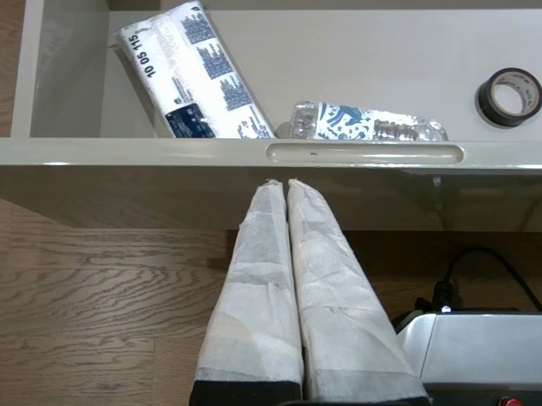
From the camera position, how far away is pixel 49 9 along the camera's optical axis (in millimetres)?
343

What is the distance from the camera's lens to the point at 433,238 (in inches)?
34.42

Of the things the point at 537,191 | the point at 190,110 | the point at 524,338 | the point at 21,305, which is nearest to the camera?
the point at 537,191

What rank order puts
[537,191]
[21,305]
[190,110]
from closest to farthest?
1. [537,191]
2. [190,110]
3. [21,305]

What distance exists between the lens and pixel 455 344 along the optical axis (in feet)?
1.947

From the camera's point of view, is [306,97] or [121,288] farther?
[121,288]

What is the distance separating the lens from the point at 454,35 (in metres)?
0.542

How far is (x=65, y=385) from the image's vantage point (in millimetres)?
765

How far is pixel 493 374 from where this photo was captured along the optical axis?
1.920 feet

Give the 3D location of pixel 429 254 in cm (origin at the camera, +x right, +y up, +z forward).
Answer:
(30.9, -10.3, 86.9)

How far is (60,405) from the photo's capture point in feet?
2.481

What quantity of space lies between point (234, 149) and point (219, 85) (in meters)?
0.220

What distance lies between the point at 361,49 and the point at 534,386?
495mm

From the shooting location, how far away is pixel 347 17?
53.5cm

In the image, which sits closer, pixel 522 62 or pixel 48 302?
pixel 522 62

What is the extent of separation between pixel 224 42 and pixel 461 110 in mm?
287

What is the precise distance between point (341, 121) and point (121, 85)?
25.0 cm

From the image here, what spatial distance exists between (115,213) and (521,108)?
463 millimetres

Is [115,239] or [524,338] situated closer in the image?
[524,338]

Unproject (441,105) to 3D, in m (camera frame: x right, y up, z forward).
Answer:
(0.197, 0.113, 0.519)

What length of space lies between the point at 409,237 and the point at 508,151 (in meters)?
0.621

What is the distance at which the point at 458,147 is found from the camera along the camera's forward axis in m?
0.272

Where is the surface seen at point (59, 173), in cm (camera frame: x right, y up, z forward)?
(-13.5, 1.9, 26.9)
